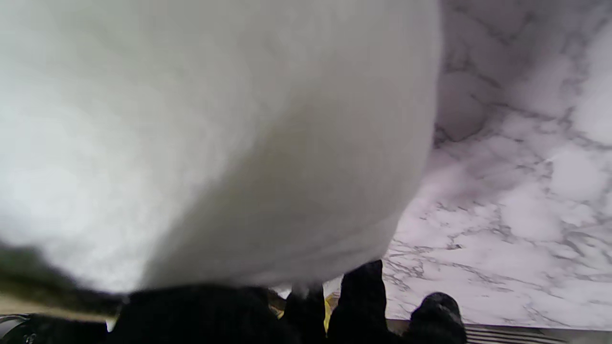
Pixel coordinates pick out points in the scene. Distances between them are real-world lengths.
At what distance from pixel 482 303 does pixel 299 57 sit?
1.264ft

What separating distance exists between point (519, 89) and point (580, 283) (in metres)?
0.239

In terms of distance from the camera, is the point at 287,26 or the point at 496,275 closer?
the point at 287,26

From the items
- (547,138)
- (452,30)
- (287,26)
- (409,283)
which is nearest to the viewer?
(287,26)

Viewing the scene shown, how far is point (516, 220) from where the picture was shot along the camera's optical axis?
0.173 m

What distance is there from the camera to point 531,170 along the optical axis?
137 millimetres

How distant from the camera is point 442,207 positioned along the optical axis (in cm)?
17.8

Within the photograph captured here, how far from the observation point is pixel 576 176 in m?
0.133

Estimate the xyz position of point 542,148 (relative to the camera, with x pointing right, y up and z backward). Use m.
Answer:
(0.117, 0.016, -0.125)

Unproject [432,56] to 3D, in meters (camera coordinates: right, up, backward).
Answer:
(0.043, 0.041, -0.084)

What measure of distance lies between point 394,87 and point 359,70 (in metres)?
0.014

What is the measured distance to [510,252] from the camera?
20.8 centimetres

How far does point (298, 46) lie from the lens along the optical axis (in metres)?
0.072

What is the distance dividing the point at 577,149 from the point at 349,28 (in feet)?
0.427

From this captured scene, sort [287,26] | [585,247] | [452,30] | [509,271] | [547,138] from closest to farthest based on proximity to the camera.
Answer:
[287,26] < [452,30] < [547,138] < [585,247] < [509,271]

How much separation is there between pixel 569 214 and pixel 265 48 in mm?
203

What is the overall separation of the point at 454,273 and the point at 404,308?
190mm

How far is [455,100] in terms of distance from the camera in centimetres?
11.4

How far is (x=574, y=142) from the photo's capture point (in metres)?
0.118

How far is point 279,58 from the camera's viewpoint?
72mm

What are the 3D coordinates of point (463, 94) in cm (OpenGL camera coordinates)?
(7.0, 3.8, -11.1)

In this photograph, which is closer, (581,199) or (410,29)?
(410,29)

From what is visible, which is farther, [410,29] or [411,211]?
[411,211]
